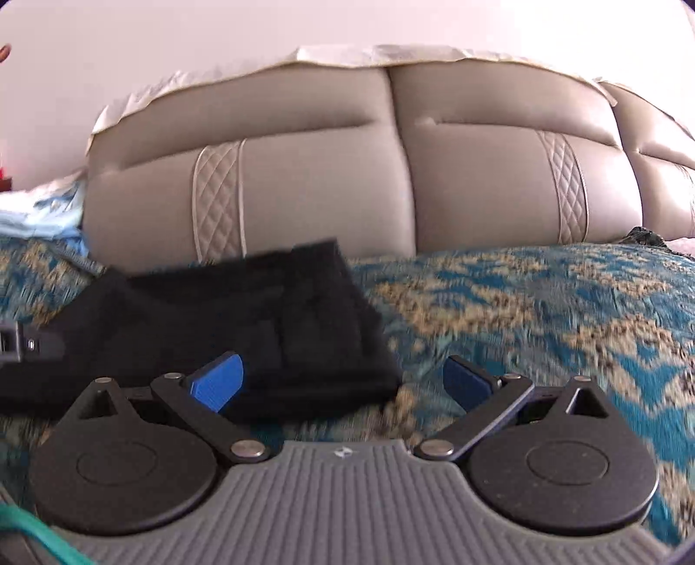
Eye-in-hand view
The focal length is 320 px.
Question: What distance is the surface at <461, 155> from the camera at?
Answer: 53.4cm or so.

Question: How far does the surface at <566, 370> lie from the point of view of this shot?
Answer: Approximately 16.0cm.

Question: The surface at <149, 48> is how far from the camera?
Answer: Roughly 60.5cm.

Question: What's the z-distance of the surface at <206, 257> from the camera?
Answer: Looks like 50.5cm.

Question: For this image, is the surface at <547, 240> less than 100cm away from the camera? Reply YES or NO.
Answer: YES

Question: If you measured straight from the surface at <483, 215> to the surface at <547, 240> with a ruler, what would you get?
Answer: My estimate is 15.0cm.

